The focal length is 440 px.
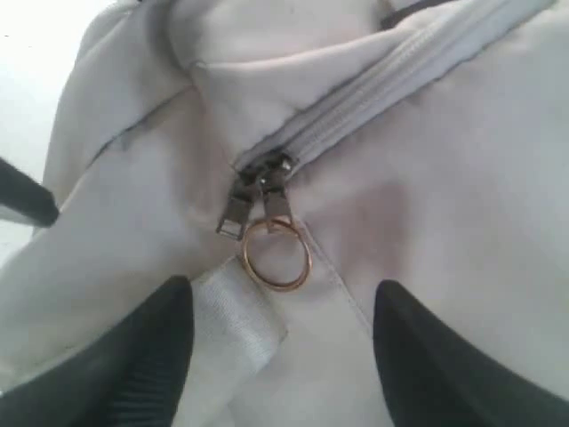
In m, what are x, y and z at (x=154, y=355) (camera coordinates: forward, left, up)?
(0.088, 0.026, -0.032)

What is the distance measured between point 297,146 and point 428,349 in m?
0.099

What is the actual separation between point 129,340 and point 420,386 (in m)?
0.057

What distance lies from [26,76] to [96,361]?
31.9cm

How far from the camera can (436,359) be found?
8.0 cm

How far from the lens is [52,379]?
71 millimetres

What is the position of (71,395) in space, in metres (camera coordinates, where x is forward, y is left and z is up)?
(0.066, 0.031, -0.030)

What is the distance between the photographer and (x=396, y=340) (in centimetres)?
10.0

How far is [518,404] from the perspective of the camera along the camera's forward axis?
6.6 centimetres

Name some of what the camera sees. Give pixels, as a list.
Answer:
- gold ring [275,253]
- pale webbing strap [236,321]

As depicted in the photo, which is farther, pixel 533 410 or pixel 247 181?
pixel 247 181

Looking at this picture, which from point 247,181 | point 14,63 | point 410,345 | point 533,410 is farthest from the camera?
point 14,63

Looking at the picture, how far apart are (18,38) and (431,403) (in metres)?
0.387

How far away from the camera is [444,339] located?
8.7 cm

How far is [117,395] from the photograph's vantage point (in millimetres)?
69

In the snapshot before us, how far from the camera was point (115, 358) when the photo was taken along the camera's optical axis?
0.078m

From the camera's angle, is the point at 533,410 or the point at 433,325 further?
the point at 433,325

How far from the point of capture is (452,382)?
0.073m
